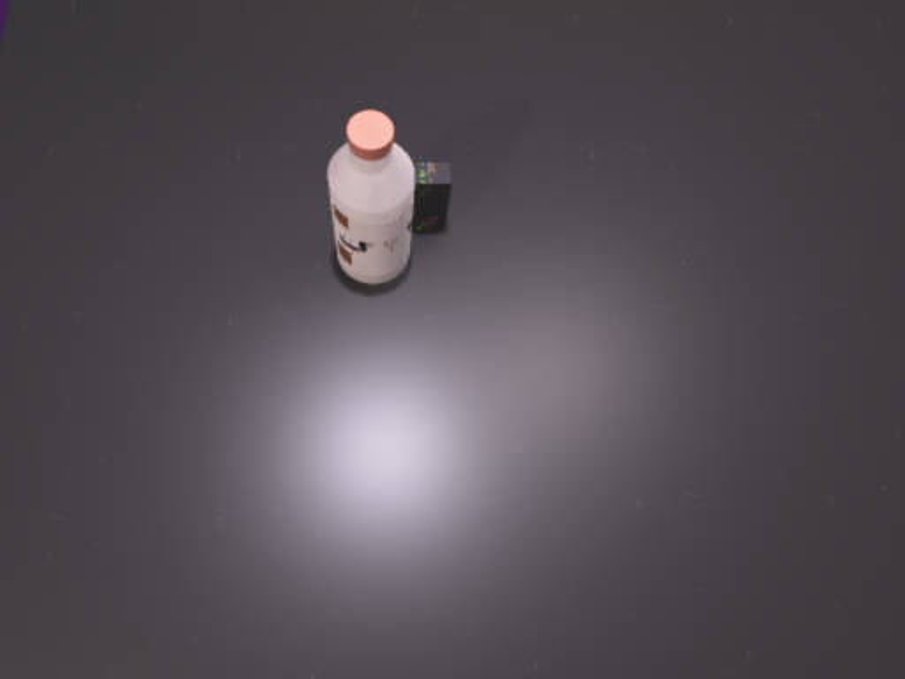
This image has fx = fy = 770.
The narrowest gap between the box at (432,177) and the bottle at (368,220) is 0.8 cm.
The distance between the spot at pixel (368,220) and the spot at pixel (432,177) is 8.1 cm.
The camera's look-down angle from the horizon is 69°.
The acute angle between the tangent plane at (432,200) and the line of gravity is 0°.
